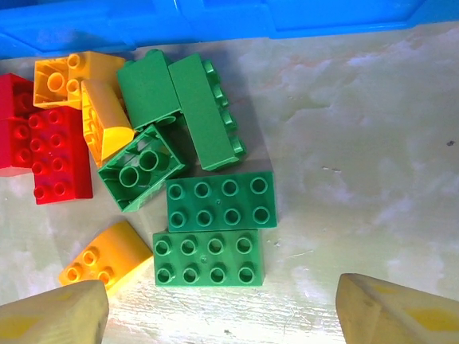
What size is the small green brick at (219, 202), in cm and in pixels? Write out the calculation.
Physical size ≈ 6.2 cm
Opposite edges: (167, 206), (274, 199)
Size in the image = √((274 - 167)² + (206 - 199)²) = 107 px
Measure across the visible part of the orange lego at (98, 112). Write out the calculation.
Physical size ≈ 4.5 cm
Opposite edges: (83, 80), (117, 152)
Size in the image = √((117 - 83)² + (152 - 80)²) = 80 px
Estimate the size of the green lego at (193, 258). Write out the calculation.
Physical size ≈ 6.4 cm
Opposite edges: (154, 258), (262, 258)
Size in the image = 262 - 154 = 108 px
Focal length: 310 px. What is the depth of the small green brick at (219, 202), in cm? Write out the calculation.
Distance from the camera = focal length × physical size / size in the image = 310 × 6.2 / 107 = 18.0 cm
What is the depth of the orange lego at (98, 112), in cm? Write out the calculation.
Distance from the camera = focal length × physical size / size in the image = 310 × 4.5 / 80 = 17.4 cm
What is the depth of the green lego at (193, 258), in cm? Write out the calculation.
Distance from the camera = focal length × physical size / size in the image = 310 × 6.4 / 108 = 18.4 cm
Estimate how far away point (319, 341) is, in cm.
17.8
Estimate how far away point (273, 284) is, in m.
0.186
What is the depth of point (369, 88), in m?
0.180
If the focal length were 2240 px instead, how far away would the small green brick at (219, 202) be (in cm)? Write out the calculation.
Distance from the camera = focal length × physical size / size in the image = 2240 × 6.2 / 107 = 129.8 cm
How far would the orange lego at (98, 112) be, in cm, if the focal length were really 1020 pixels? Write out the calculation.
Distance from the camera = focal length × physical size / size in the image = 1020 × 4.5 / 80 = 57.4 cm
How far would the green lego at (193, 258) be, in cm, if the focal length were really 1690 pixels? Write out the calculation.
Distance from the camera = focal length × physical size / size in the image = 1690 × 6.4 / 108 = 100.1 cm
